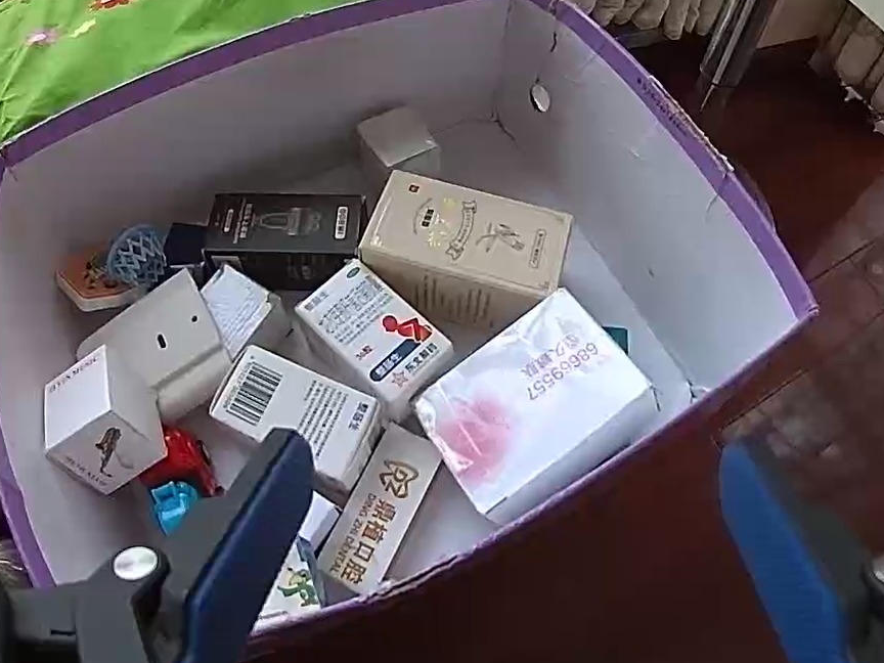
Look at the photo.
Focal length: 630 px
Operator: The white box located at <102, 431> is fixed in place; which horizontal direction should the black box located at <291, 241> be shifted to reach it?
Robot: left
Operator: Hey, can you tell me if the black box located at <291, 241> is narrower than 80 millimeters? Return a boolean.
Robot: True
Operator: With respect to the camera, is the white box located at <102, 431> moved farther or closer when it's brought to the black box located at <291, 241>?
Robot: farther
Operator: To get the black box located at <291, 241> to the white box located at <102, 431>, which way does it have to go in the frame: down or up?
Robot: down
